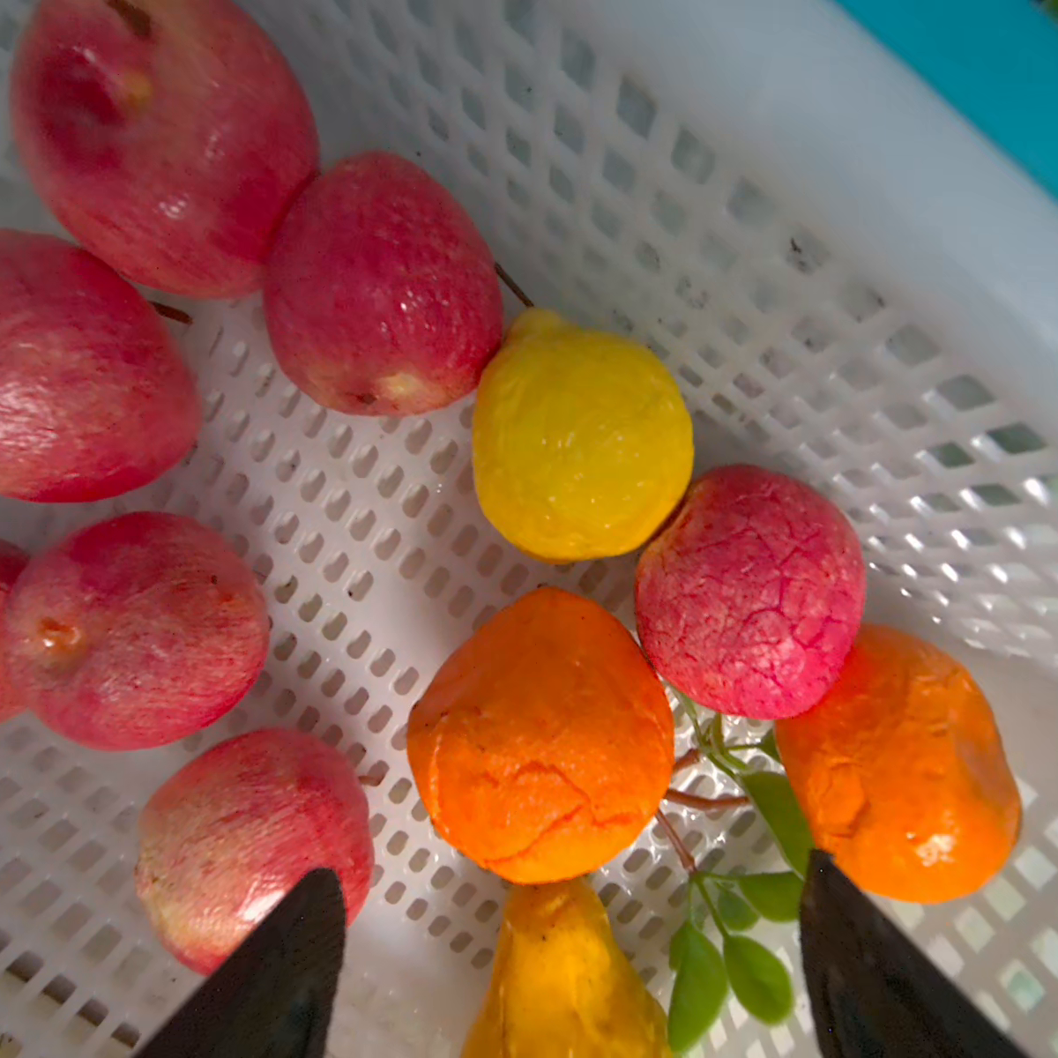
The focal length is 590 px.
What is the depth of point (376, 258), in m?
0.121
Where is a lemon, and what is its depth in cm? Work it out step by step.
Position in the image: (581, 435)
Endpoints: (475, 411), (688, 485)
Size in the image = √((688 - 475)² + (485 - 411)²) = 225 px
True size ≈ 5.0 cm
Depth = focal length × true size / size in the image = 590 × 5.0 / 225 = 13.1 cm
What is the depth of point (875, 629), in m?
0.147
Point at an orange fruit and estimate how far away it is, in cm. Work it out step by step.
Position in the image: (539, 733)
Endpoints: (445, 841), (642, 653)
Size in the image = √((642 - 445)² + (841 - 653)²) = 272 px
True size ≈ 6.2 cm
Depth = focal length × true size / size in the image = 590 × 6.2 / 272 = 13.4 cm
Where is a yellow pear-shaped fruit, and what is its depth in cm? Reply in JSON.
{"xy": [558, 980], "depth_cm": 16.4}
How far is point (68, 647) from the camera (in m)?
0.141
